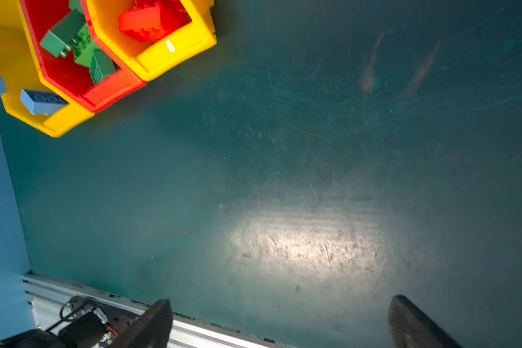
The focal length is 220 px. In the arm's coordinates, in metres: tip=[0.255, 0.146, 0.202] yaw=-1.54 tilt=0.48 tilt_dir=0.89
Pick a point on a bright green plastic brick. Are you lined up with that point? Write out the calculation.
Bright green plastic brick: pixel (86, 46)
Spot straight below the gripper: (327, 205)
Offset right in the image ≈ -0.318 m
Offset up in the image ≈ 0.193 m
Image right, in the arm's axes = (cos(yaw), sin(yaw)) = (cos(-1.54), sin(-1.54)) = (0.031, -1.000)
Image up, in the arm's axes = (-sin(yaw), cos(yaw)) = (1.000, 0.031)
Move = offset right × image right + offset up × image up = -0.318 × (0.031, -1.000) + 0.193 × (1.000, 0.031) = (0.183, 0.324) m
Target = tip + move = (0.255, 0.146) + (0.183, 0.324) = (0.438, 0.470) m
Distance to move = √(0.183² + 0.324²) = 0.372 m
Lined up (within 0.02 m)? 0.372 ≥ 0.02, so no
